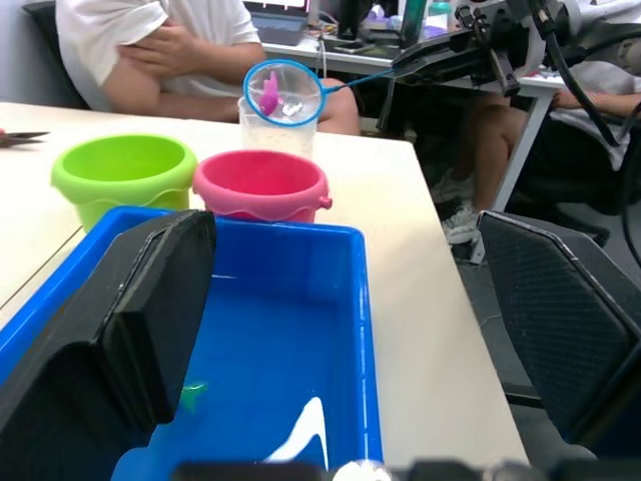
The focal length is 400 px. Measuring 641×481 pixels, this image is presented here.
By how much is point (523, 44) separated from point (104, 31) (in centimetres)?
70.2

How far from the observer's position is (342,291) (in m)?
0.302

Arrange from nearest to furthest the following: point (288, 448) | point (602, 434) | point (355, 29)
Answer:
point (602, 434), point (288, 448), point (355, 29)

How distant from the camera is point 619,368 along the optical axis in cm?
5.8

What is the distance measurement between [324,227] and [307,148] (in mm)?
170

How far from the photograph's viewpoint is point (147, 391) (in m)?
0.065

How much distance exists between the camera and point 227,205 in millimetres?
300

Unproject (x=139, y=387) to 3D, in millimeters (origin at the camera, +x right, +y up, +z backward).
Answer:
(-29, -24, -63)

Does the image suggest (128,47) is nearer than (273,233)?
No

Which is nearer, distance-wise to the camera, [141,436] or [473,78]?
[141,436]

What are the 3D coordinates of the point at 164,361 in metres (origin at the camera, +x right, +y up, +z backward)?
(-0.026, -0.020, -0.066)

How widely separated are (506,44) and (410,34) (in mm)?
1056

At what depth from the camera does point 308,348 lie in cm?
28.6

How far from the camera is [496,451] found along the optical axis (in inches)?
9.83

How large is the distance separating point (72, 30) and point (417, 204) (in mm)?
689

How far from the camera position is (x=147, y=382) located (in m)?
0.064

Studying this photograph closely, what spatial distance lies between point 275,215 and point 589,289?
9.85 inches

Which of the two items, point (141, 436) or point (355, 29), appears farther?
point (355, 29)

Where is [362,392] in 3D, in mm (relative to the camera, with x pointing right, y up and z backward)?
(22, -75, -192)

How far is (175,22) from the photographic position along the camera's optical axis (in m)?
0.789

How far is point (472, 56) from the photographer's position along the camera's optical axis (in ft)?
1.137

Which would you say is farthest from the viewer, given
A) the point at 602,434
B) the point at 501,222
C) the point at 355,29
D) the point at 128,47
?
the point at 355,29

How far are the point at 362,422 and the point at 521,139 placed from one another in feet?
4.269
